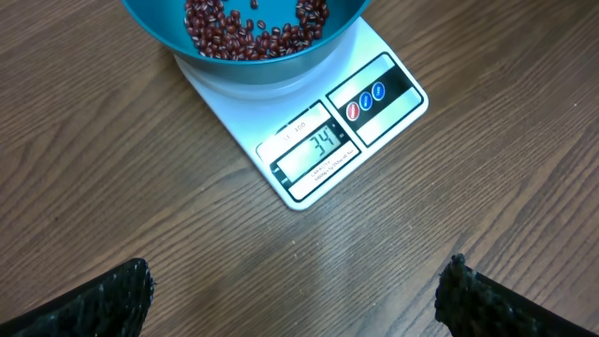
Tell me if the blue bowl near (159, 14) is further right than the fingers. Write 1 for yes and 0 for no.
0
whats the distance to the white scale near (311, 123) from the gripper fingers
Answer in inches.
~7 inches.
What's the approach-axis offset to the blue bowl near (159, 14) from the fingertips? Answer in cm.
~16 centimetres.
